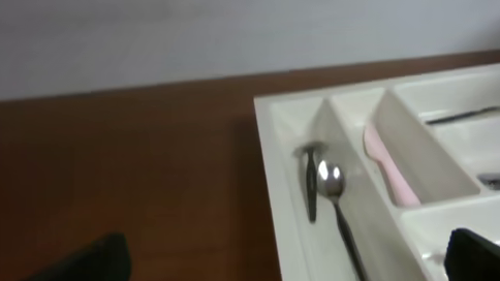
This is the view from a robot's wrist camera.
what's the forward distance to the small spoons at column 332, row 196 from the fingertips along the tool axis
Use mm. 204 mm
How far left or right should I steer the arm to line up with the knife at column 387, row 166 (mm)? right: 108 mm
The knife at column 387, row 166: how far in front of the fingers, along the direction the hand points (mm)? 244 mm
Relative to the hand, does the small spoons at column 332, row 196 fall on the left or right? right
